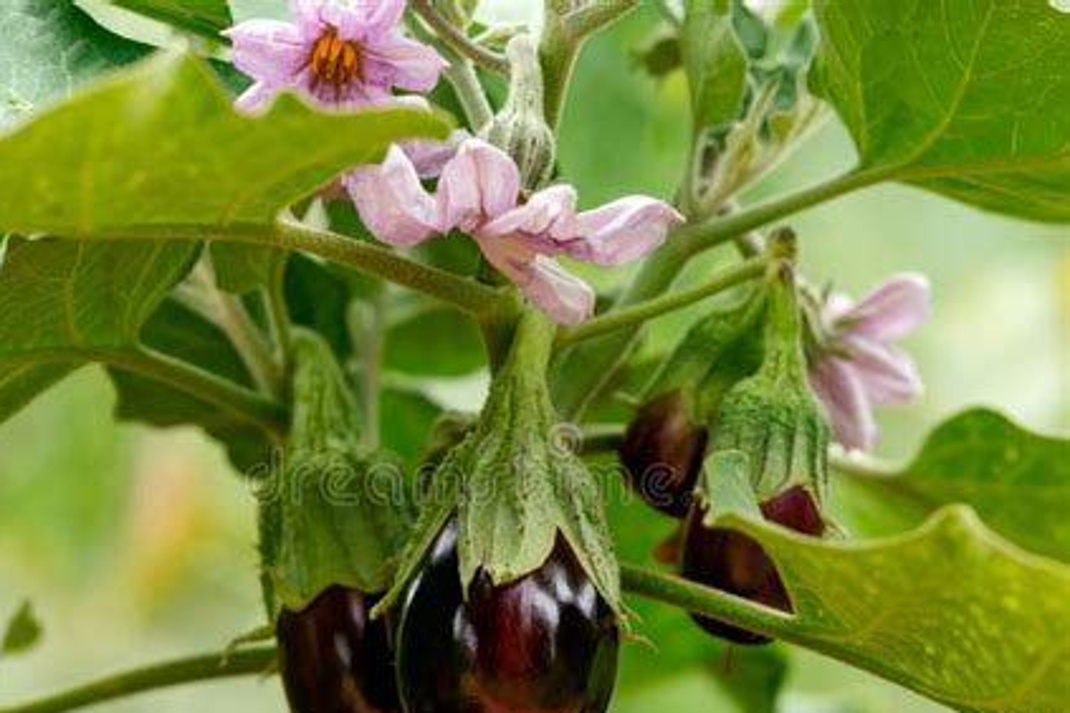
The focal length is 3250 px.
Q1. Is the point at (454, 585) less than 49 inches away from where the picture was taken?
A. Yes
B. No
A1. A

Q2. Is the thick green stem at (373, 264) less than 50 inches away from where the picture was taken?
A. Yes
B. No
A2. A

Q3. Is the pink eggplant flower at (509, 221) less than 10 inches away from where the picture was taken?
A. No
B. Yes
A3. A

Q4. Is the small eggplant fruit at (504, 666) less than 40 inches away from where the picture was taken?
A. Yes
B. No
A4. A

